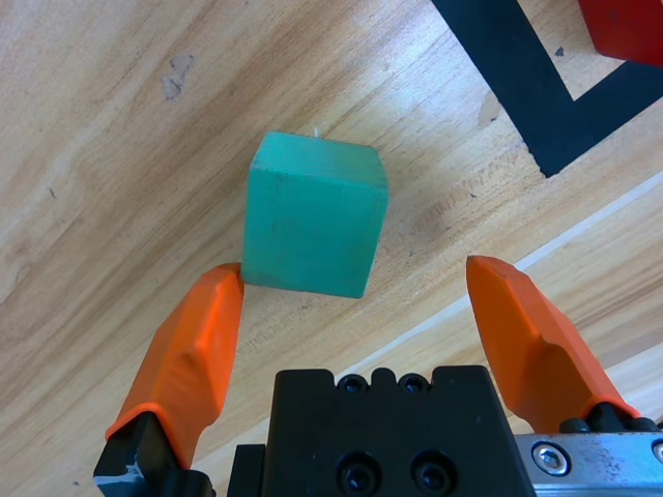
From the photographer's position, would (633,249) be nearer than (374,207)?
No

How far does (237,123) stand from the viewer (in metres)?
0.146

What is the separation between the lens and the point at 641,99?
0.142 m

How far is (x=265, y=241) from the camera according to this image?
124 mm

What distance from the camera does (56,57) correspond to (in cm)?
13.4

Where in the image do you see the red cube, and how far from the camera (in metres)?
(627, 25), 0.114 metres

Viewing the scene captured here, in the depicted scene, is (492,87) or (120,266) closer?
(492,87)

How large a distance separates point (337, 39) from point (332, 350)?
13.8cm

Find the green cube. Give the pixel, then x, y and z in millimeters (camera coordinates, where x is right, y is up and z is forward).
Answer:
(313, 214), at (-5, 11, 119)

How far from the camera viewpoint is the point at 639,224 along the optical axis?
6.58 inches

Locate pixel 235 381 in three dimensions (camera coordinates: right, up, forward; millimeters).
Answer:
(-50, -69, 214)

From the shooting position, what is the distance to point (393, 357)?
206mm

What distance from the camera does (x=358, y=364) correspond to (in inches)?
8.19

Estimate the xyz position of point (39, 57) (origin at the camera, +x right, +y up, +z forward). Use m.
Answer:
(-0.097, 0.065, 0.134)

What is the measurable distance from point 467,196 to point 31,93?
0.535 feet

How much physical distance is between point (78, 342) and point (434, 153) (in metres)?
0.189

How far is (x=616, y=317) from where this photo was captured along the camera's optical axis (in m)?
0.193

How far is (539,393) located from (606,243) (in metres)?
0.103

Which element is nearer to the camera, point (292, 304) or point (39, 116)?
point (39, 116)
